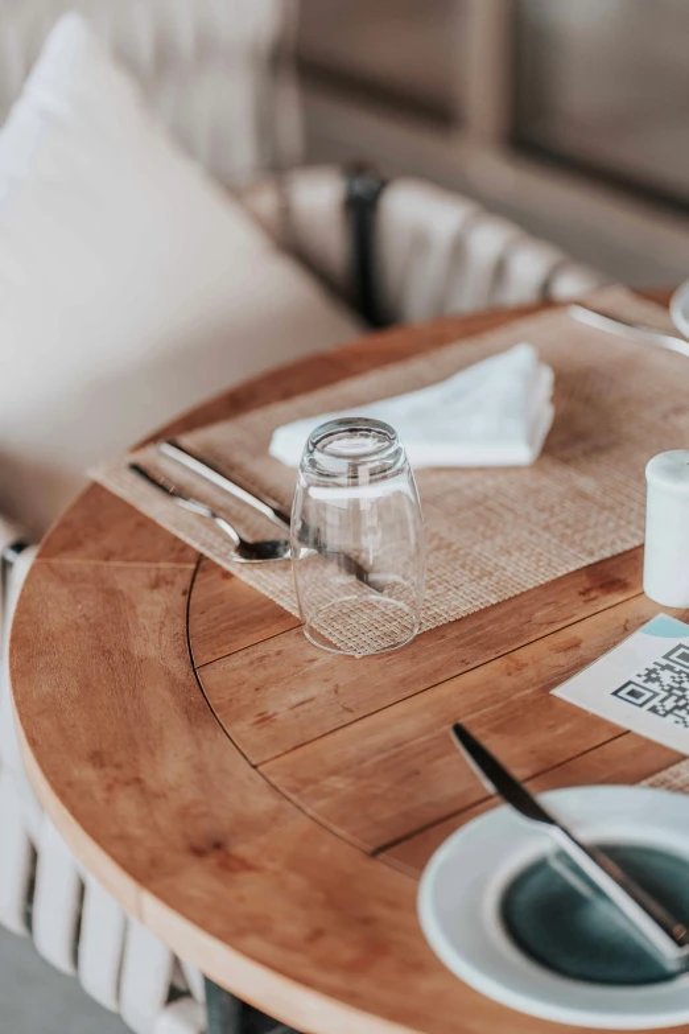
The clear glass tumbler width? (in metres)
Around 0.067m, I'd say.
